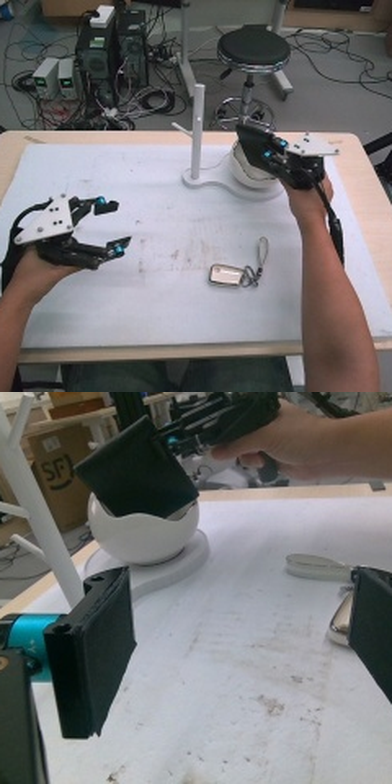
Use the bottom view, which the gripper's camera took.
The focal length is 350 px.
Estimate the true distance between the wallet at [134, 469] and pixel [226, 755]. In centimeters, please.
29.4 centimeters.
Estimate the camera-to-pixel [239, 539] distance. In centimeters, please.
48.6 centimeters.
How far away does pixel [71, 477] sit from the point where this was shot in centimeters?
236.3 centimeters.
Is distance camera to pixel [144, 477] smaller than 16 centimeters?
No.
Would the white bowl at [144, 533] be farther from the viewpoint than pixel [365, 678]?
Yes.
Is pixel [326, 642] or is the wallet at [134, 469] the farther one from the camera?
The wallet at [134, 469].
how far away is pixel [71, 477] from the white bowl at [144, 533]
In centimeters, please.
222.1 centimeters.
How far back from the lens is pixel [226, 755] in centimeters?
22.5 centimeters.
